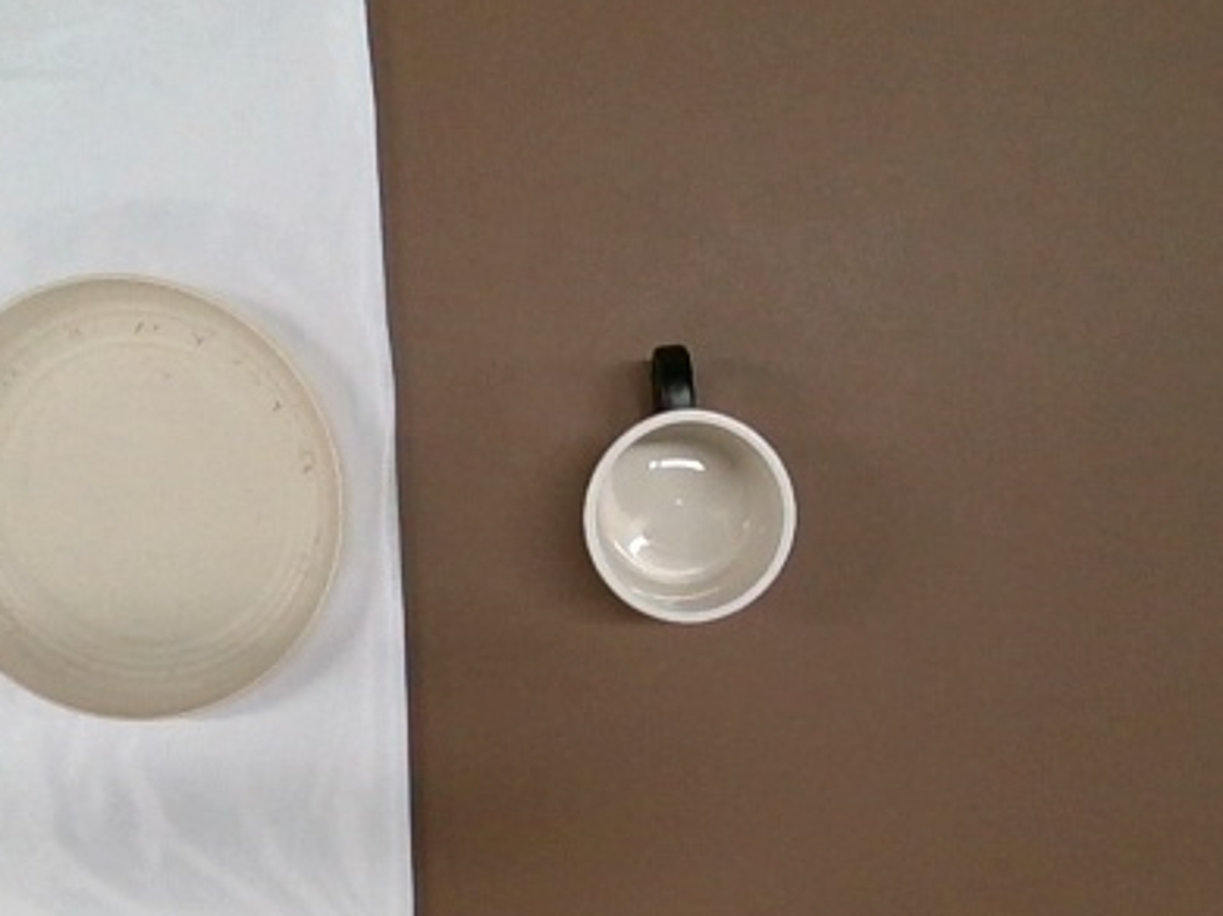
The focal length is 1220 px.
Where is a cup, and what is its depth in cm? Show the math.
Pixel: (694, 494)
Opposite edges: (643, 609), (737, 421)
Size in pixels = √((737 − 643)² + (609 − 421)²) = 210 px
Physical size ≈ 10.5 cm
Depth = focal length × physical size / size in pixels = 1220 × 10.5 / 210 = 61.0 cm
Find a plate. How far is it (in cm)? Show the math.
Pixel: (123, 456)
Opposite edges: (125, 277), (125, 716)
Size in pixels = 716 − 277 = 439 px
Physical size ≈ 22.4 cm
Depth = focal length × physical size / size in pixels = 1220 × 22.4 / 439 = 62.3 cm
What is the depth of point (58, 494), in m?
0.632
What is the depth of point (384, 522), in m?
0.633
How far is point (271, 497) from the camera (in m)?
0.628
